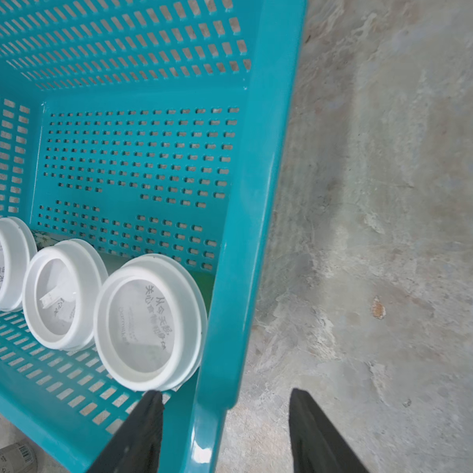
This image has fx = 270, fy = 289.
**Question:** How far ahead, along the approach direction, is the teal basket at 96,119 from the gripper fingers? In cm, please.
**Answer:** Estimated 24.4 cm.

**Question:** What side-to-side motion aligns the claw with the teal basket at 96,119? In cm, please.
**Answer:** Close to 14.0 cm to the left.

